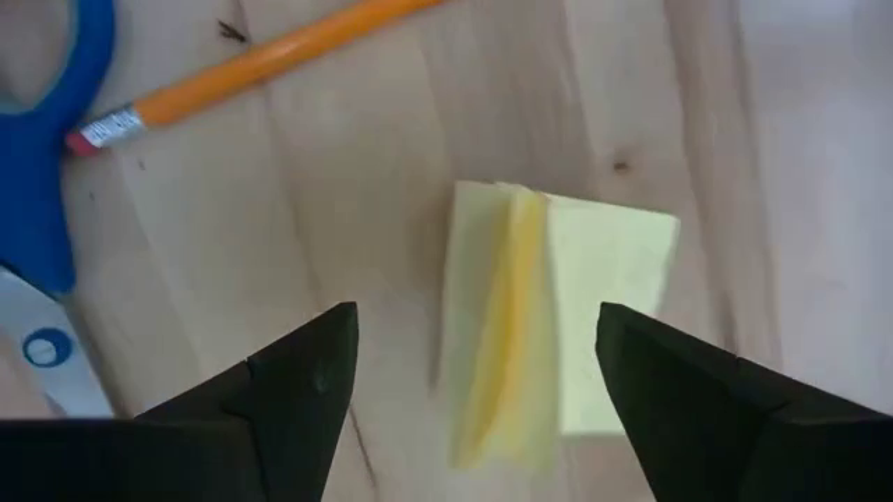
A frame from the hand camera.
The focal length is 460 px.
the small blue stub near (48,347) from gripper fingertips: 12 cm.
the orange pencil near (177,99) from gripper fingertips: 10 cm.
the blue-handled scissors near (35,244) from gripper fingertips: 12 cm.
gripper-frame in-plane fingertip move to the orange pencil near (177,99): Left 8 cm, then up 5 cm.
